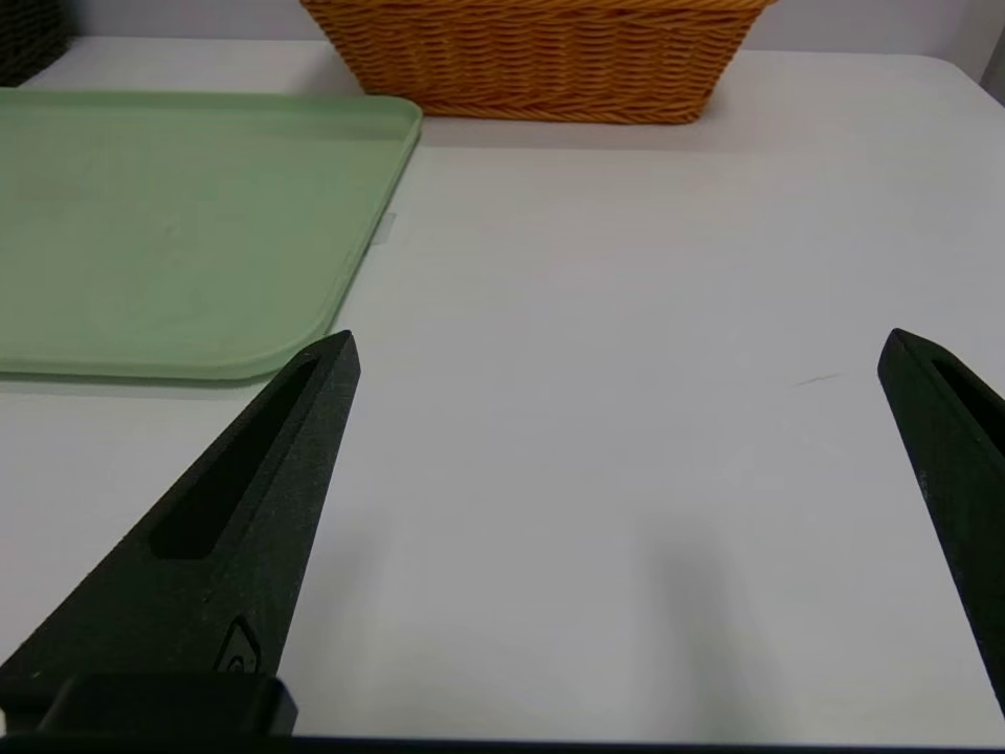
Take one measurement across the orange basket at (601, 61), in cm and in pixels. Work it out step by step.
Physical size ≈ 23.8 cm
Edge pixels: (344, 61), (729, 61)
Apparent size = 729 - 344 = 385 px
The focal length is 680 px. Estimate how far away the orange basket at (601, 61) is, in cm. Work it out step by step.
Distance = focal length × physical size / apparent size = 680 × 23.8 / 385 = 42.0 cm
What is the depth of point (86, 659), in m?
0.060
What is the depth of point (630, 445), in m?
0.242
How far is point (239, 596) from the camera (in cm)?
7.4
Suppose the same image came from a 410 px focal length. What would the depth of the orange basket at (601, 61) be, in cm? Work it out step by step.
Distance = focal length × physical size / apparent size = 410 × 23.8 / 385 = 25.3 cm
